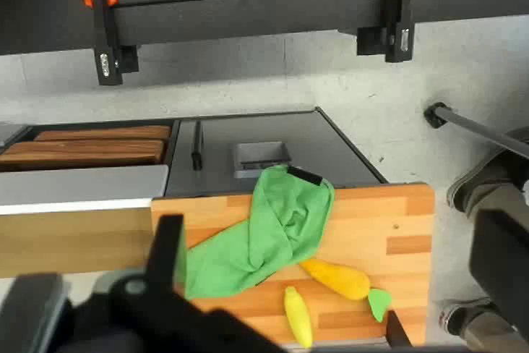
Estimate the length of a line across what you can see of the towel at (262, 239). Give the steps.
True size ≈ 22.4 cm
Edge pixels: (210, 296), (320, 178)
Size in pixels = √((320 - 210)² + (296 - 178)²) = 161 px
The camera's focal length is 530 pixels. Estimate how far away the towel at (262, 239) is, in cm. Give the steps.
Distance = focal length × true size / size in pixels = 530 × 22.4 / 161 = 73.7 cm
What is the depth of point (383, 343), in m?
0.78
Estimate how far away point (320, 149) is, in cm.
94.0
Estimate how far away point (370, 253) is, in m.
0.75
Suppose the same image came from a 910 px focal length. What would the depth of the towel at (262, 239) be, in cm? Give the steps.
Distance = focal length × true size / size in pixels = 910 × 22.4 / 161 = 126.6 cm
